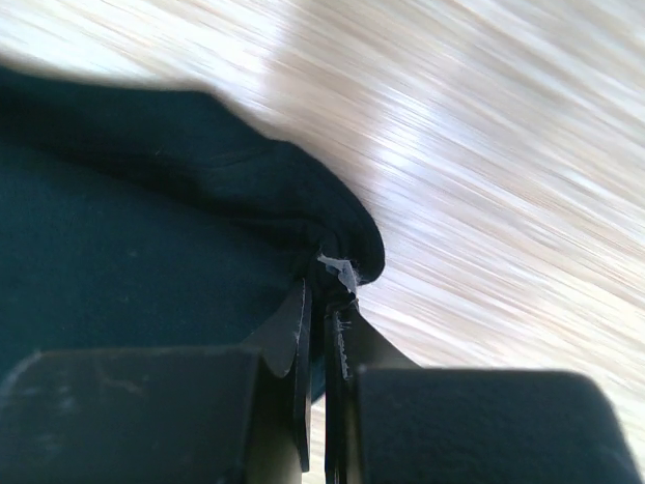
is point x=599, y=195 nearer to camera compared to point x=405, y=16
A. No
B. Yes
A

Work out how far point x=478, y=159 is from the camera's viewpoint.
A. 0.137 m
B. 0.094 m
A

Guess how far point x=273, y=136 is from the lens.
A. 0.282 m
B. 0.603 m
C. 0.131 m
D. 0.061 m
C

From the camera's point of view, is point x=625, y=39 more than 0.3 m away?
A. No
B. Yes
A

How far is point x=319, y=315 from me, looking through this camera?
A. 0.108 m
B. 0.069 m
A

How distant is point x=319, y=315 from point x=405, y=16?
A. 0.088 m
B. 0.140 m
C. 0.055 m
A

Give me the range from the camera to point x=420, y=6.
A. 0.181 m
B. 0.071 m
C. 0.113 m
C

